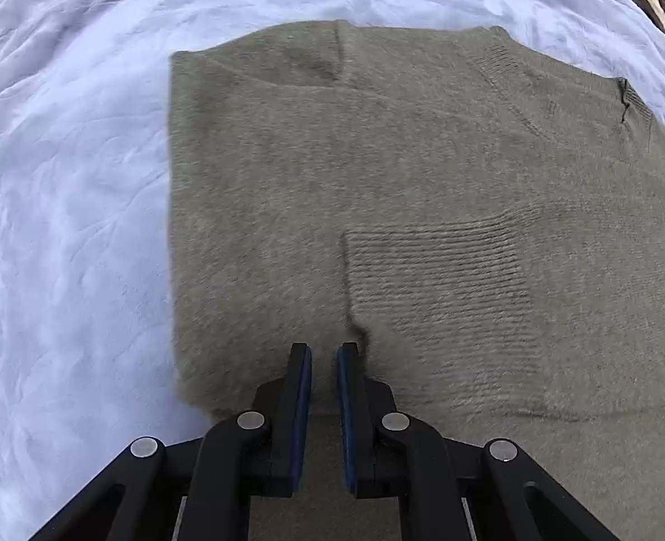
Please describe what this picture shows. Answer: A folded greyish-brown knitted garment lies on a crumpled pale cloth, with the two dark jaws of a gripper positioned over it.
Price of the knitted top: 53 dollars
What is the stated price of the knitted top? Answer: 53 dollars
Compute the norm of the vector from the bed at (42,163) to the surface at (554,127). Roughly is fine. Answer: 30 centimetres
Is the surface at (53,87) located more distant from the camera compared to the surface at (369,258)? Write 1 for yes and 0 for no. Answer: 1
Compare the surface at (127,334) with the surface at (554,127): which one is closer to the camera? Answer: the surface at (127,334)
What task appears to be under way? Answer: The gripper appears to be folding or handling a garment.
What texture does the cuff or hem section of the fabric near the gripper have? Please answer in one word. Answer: Ribbed
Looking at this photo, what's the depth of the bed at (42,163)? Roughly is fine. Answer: 14 centimetres
